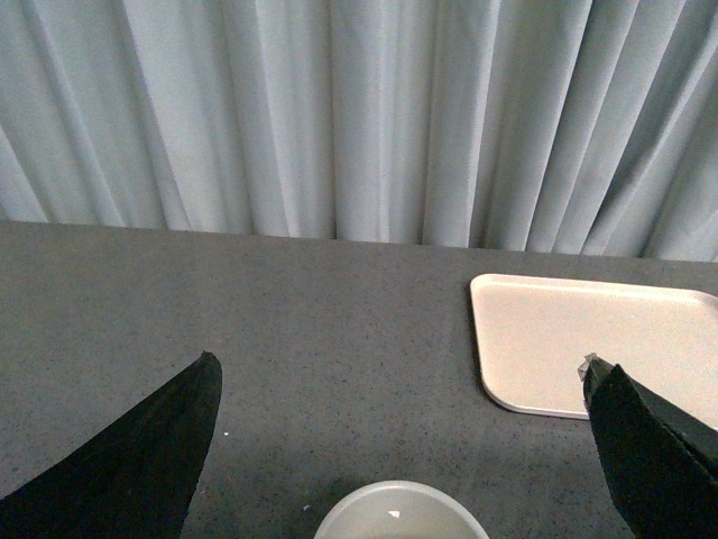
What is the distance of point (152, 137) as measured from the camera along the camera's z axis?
60.5 cm

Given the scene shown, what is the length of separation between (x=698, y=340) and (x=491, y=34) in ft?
1.34

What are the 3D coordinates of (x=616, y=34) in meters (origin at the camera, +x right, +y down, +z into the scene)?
(0.277, -0.260, 0.476)

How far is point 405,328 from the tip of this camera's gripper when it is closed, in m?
0.40

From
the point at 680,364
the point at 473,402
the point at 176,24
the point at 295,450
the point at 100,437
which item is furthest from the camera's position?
the point at 176,24

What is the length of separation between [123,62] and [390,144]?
0.36 m

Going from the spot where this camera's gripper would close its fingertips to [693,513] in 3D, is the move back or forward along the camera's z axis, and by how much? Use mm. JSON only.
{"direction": "back", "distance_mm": 31}

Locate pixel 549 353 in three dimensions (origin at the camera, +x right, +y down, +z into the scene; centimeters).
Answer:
(19.9, 8.0, 46.6)

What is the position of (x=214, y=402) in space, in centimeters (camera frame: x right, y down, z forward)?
(-3.1, 2.8, 9.8)

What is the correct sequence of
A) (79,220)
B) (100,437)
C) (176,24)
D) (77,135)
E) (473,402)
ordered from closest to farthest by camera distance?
1. (100,437)
2. (473,402)
3. (176,24)
4. (77,135)
5. (79,220)

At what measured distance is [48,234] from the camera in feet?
2.33

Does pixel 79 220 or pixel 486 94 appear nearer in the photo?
pixel 486 94

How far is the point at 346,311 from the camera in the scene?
52.8cm

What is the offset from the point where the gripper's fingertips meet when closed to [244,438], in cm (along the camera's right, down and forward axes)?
(-10.4, 11.4, 27.1)

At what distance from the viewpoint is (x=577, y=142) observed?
0.55 m

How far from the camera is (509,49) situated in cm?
53.3

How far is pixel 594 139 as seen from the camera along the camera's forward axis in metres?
0.56

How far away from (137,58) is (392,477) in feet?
1.79

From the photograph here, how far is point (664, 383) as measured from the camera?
42.8 centimetres

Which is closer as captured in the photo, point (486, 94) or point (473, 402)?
point (473, 402)

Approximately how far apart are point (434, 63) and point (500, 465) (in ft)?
1.51

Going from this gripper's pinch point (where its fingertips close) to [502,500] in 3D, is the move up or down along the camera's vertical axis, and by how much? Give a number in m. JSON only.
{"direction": "down", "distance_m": 0.145}

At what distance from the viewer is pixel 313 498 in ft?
1.08

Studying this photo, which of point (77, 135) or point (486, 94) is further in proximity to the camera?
point (77, 135)

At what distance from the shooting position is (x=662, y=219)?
64.1 centimetres

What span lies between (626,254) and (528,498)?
1.622ft

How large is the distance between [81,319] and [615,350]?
596 mm
